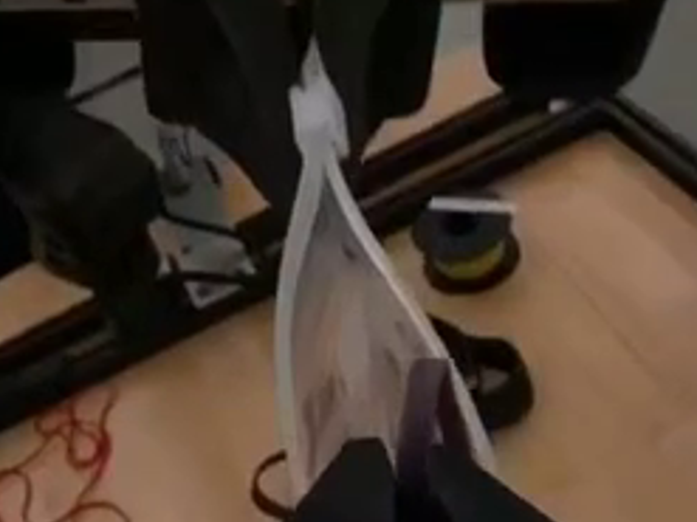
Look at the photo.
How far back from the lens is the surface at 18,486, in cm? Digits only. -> 60.6
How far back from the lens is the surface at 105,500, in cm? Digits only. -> 57.4
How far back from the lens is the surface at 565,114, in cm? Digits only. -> 70.5
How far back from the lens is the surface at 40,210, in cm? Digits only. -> 56.6
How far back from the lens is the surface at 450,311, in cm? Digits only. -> 61.3
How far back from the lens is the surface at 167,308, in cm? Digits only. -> 65.7
